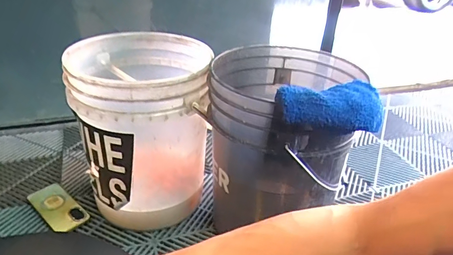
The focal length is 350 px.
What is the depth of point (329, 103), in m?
0.487
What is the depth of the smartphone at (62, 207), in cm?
82.9
